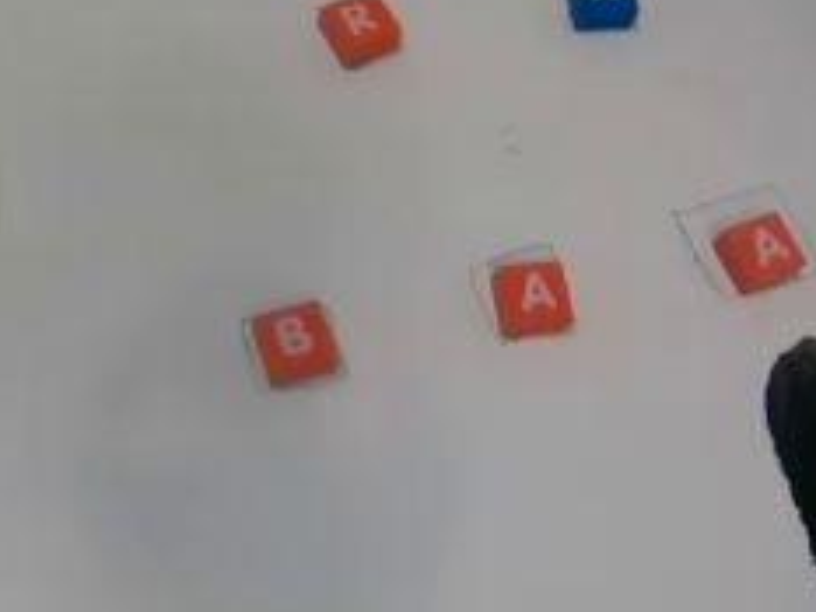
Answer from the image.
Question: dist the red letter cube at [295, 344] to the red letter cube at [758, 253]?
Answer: 22.2 centimetres

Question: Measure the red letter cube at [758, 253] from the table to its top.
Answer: 1.5 centimetres

